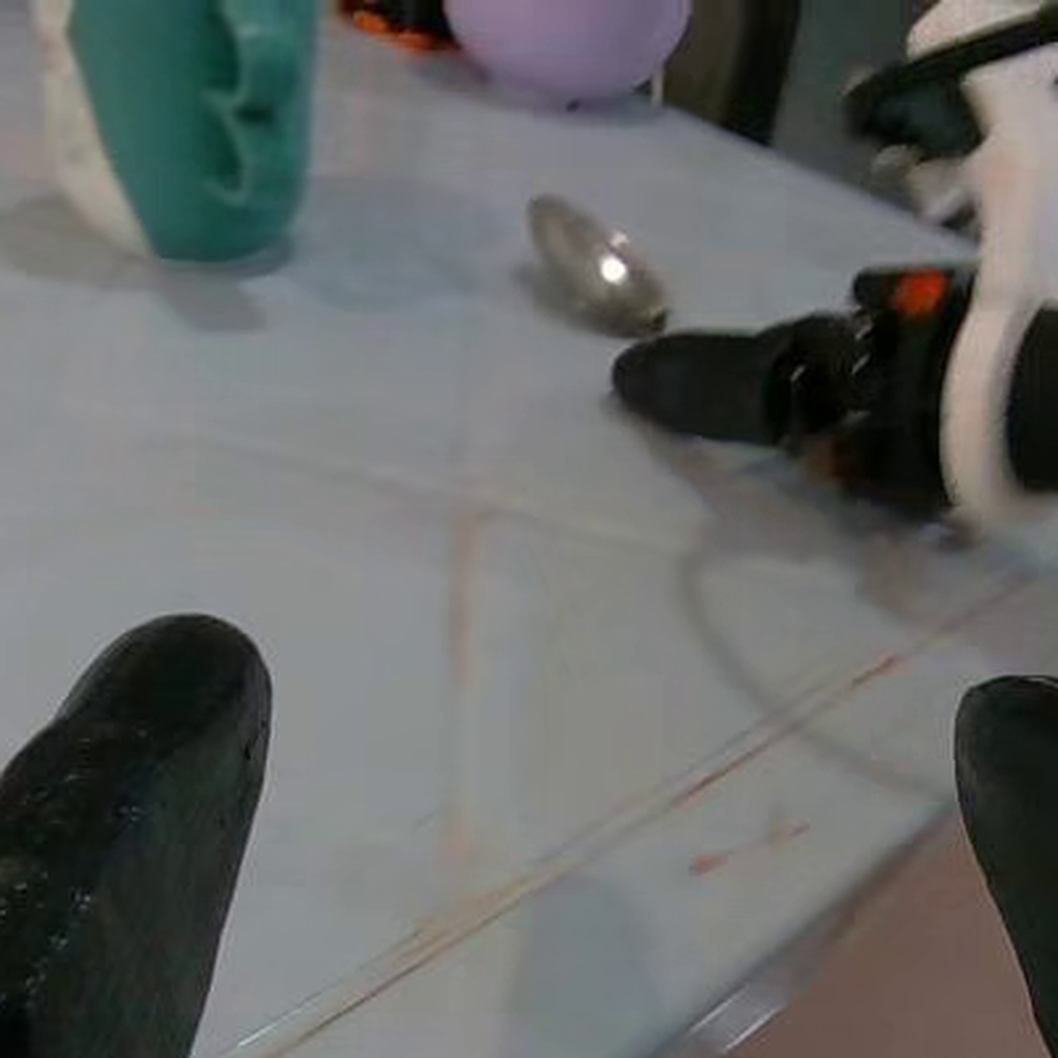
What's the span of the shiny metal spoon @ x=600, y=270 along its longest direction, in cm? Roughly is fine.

Approximately 5 cm

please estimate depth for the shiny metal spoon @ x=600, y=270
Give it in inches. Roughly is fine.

Approximately 13 in

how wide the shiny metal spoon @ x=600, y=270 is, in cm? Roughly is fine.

Approximately 3 cm

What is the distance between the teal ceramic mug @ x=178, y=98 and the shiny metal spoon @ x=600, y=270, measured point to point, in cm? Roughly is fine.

Approximately 13 cm

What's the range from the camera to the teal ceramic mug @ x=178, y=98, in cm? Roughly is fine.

Approximately 28 cm

